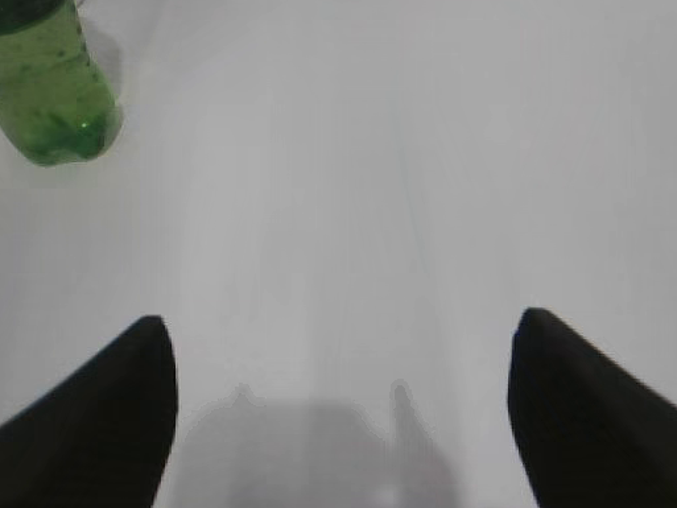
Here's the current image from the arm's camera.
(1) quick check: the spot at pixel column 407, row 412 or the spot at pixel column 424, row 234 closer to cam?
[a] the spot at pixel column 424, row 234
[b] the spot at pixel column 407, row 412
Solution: b
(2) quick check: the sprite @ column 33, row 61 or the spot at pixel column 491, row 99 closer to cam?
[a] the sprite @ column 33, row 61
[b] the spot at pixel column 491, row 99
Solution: a
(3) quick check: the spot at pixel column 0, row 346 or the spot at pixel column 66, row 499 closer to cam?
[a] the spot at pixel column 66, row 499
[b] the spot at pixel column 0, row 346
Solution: a
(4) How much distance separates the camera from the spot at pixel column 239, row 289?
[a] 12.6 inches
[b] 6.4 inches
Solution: a
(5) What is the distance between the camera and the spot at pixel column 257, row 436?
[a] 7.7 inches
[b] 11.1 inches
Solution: b
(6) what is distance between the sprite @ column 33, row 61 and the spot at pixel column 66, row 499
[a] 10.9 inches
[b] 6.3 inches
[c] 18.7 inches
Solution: a
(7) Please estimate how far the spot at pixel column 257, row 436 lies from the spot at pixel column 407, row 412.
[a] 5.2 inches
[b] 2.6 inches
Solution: b
